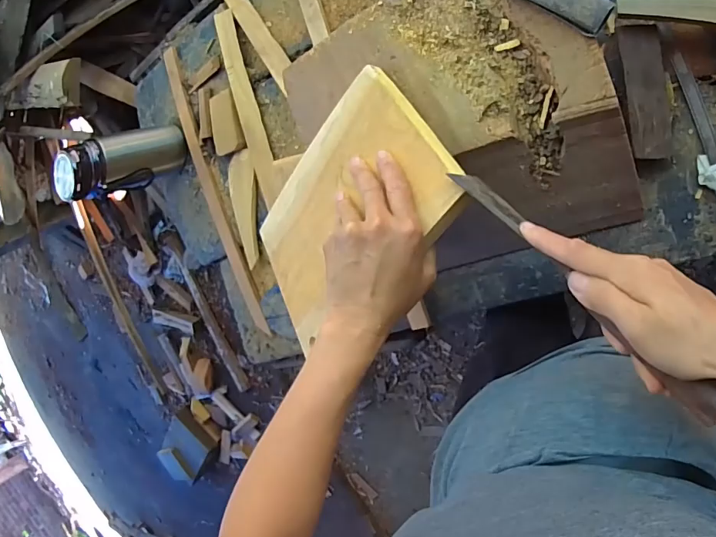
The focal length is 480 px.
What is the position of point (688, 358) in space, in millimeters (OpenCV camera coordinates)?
(177, 46, 208)

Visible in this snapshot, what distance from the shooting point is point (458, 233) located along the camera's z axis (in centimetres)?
62.7

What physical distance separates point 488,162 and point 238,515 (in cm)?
38.1

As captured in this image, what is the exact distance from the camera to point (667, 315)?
0.22m

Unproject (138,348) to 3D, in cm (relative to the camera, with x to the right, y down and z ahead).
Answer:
(-77.6, 24.7, 150.9)

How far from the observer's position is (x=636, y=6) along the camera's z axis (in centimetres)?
37.5

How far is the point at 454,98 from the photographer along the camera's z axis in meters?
0.42

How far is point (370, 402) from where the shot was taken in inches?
63.96

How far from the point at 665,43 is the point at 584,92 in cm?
20.2

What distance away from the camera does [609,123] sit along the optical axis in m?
0.38

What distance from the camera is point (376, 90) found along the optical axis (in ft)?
1.38

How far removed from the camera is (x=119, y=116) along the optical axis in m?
1.56

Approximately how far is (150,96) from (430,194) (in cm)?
72.0

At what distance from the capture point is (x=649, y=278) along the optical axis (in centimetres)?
23.5

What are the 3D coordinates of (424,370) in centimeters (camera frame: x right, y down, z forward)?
(21.5, 33.4, 151.9)
